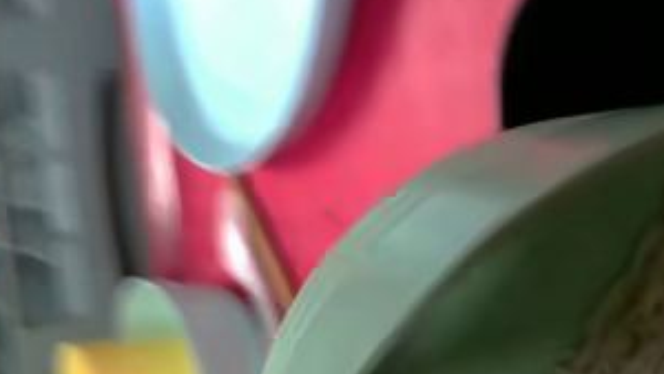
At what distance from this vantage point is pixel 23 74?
0.41 metres

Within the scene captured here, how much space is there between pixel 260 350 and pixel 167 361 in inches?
1.75

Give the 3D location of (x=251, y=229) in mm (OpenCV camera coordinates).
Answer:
(-39, 20, 340)

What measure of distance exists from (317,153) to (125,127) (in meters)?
0.20

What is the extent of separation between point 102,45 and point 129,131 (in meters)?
0.06

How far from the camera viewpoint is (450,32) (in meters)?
0.23

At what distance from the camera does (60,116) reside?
0.43 meters

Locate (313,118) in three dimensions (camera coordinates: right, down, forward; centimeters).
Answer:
(-0.8, -2.7, 29.4)

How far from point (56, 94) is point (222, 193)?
5.33 inches

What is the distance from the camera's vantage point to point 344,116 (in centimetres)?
28.1

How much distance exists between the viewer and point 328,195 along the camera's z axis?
29.5 centimetres

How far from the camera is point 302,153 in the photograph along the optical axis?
308 millimetres

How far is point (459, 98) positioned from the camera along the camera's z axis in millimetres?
231

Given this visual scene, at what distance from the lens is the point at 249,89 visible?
0.33m

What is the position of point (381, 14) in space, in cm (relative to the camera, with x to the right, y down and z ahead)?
(1.6, -5.9, 25.7)

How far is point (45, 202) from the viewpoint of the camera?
42.4cm
